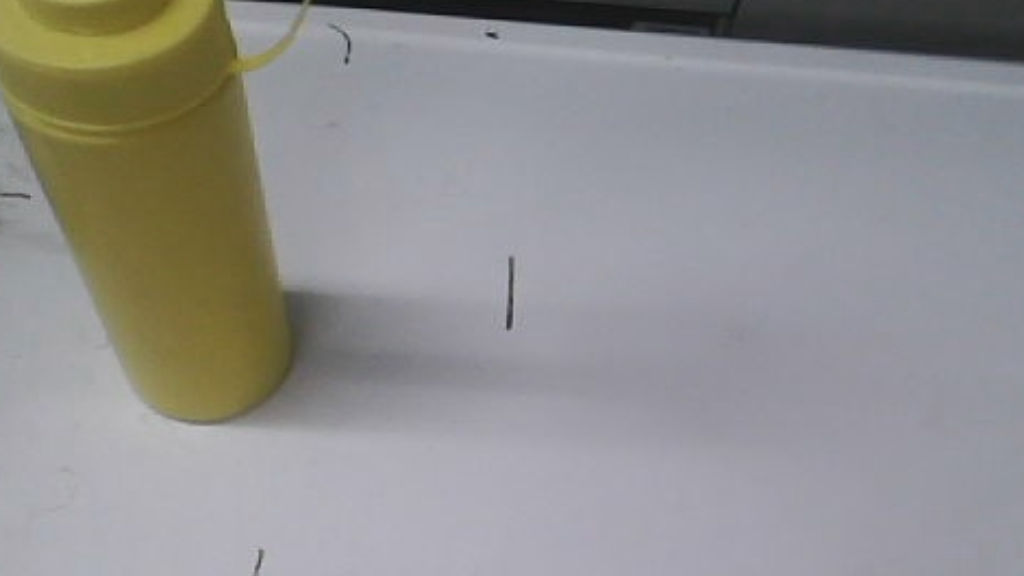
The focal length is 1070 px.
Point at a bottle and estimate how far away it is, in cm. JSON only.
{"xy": [107, 42], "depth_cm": 26.4}
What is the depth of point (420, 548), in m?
0.383
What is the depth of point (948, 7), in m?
0.528
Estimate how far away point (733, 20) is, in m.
0.539
